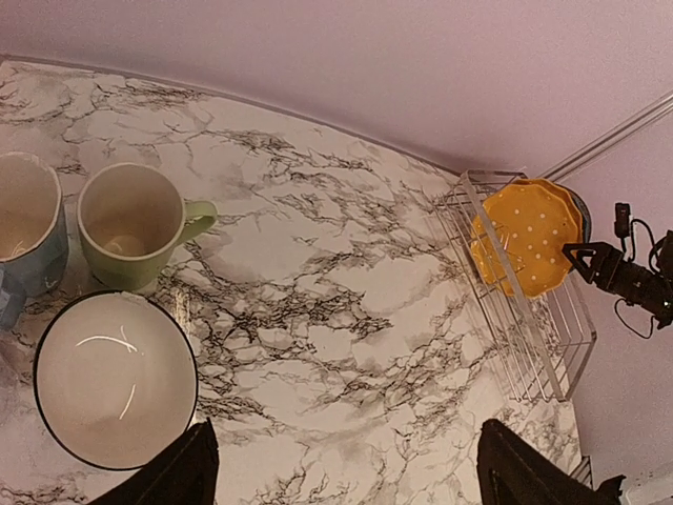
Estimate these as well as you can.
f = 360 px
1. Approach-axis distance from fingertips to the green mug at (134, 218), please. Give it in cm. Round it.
20 cm ahead.
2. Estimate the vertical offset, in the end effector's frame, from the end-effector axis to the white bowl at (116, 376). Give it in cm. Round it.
The gripper's vertical error to the white bowl at (116, 376), expressed in its own frame, is 9 cm down.
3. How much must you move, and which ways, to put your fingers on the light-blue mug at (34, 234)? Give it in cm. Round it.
27 cm to the left, 1 cm up and 15 cm forward from the fingertips.
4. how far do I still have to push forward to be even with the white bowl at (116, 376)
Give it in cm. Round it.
Estimated 10 cm.
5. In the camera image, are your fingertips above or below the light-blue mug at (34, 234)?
The fingertips appear below the light-blue mug at (34, 234) in the camera image.
